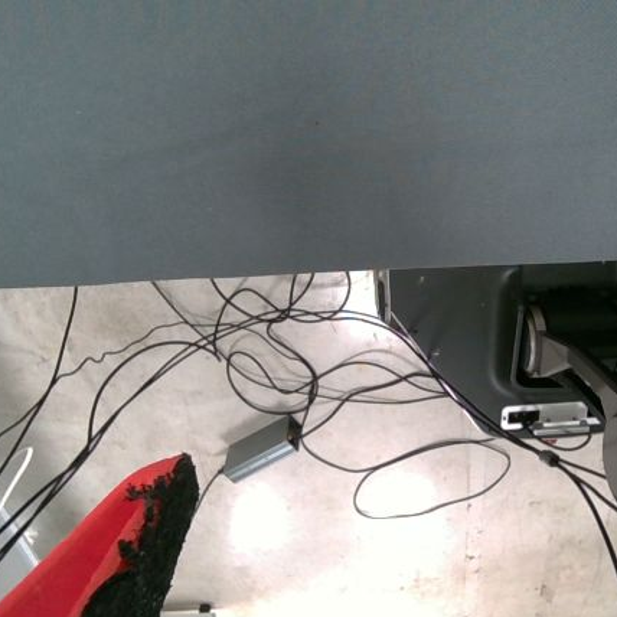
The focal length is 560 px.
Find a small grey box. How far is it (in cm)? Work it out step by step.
Position in the image: (276, 440)
Edge pixels: (224, 467), (298, 429)
Span in pixels = √((298 - 224)² + (467 - 429)²) = 83 px
Physical span ≈ 21.1 cm
Depth = focal length × physical span / span in pixels = 560 × 21.1 / 83 = 142.4 cm
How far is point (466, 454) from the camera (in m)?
1.51
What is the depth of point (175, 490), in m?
0.09
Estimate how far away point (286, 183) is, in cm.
23.0
